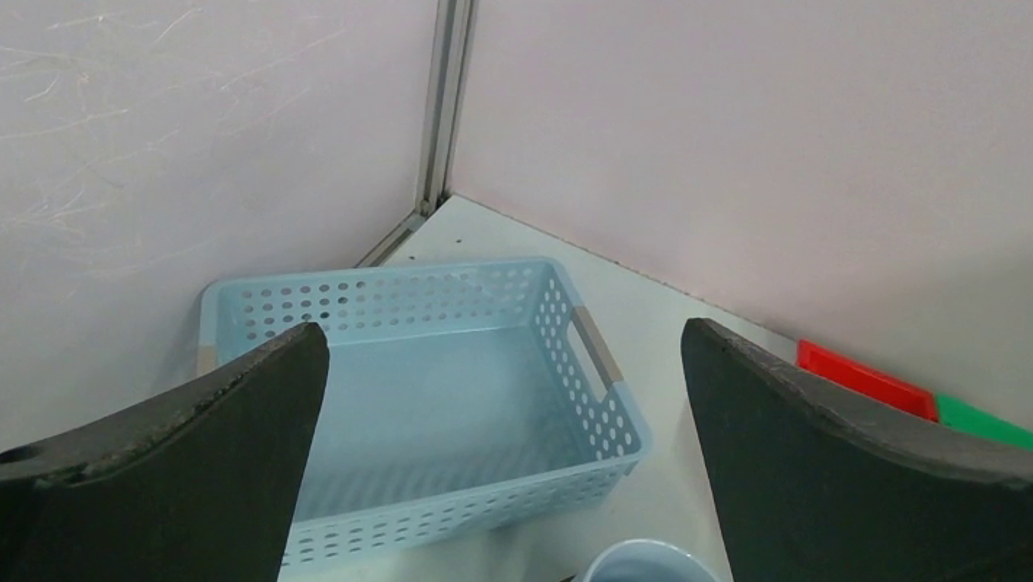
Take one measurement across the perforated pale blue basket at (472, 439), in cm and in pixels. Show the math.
Physical size ≈ 21.7 cm
Edge pixels: (396, 269), (452, 536)
Size in pixels = √((452 - 396)² + (536 - 269)²) = 273 px
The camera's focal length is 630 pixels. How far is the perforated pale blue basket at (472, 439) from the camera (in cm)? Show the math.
Distance from the camera = focal length · physical size / size in pixels = 630 · 21.7 / 273 = 50.1 cm
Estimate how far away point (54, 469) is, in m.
0.066
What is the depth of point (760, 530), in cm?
10.5
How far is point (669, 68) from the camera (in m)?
0.597
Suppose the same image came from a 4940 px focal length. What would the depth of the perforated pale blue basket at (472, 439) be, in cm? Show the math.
Distance from the camera = focal length · physical size / size in pixels = 4940 · 21.7 / 273 = 392.7 cm
